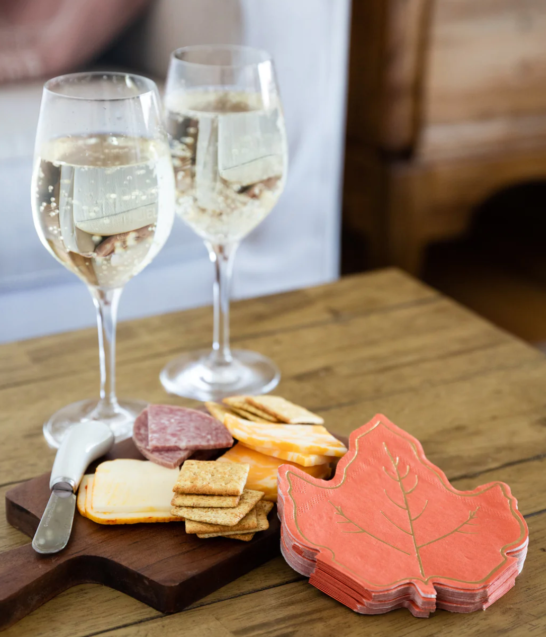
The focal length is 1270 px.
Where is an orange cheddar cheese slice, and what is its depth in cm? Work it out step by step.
Position in the image: (285, 436)
Edge pixels: (224, 423), (346, 448)
Apparent size = √((346 − 224)² + (448 − 423)²) = 125 px
Actual size ≈ 7.2 cm
Distance from the camera = focal length × actual size / apparent size = 1270 × 7.2 / 125 = 73.2 cm
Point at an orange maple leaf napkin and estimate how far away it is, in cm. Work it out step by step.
Position in the image: (400, 529)
Edge pixels: (280, 498), (523, 560)
Apparent size = √((523 − 280)² + (560 − 498)²) = 251 px
Actual size ≈ 13.3 cm
Distance from the camera = focal length × actual size / apparent size = 1270 × 13.3 / 251 = 67.3 cm
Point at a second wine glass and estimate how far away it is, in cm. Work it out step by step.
Position in the image: (224, 193)
Edge pixels: (221, 397), (226, 48)
Apparent size = √((226 − 221)² + (397 − 48)²) = 349 px
Actual size ≈ 23.1 cm
Distance from the camera = focal length × actual size / apparent size = 1270 × 23.1 / 349 = 84.1 cm
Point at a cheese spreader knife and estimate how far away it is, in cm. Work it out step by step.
Position in the image: (68, 482)
Edge pixels: (41, 552), (93, 421)
Apparent size = √((93 − 41)² + (552 − 421)²) = 141 px
Actual size ≈ 8.0 cm
Distance from the camera = focal length × actual size / apparent size = 1270 × 8.0 / 141 = 72.1 cm
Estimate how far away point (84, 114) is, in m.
0.721
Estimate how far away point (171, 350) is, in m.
0.943
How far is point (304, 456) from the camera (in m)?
0.721
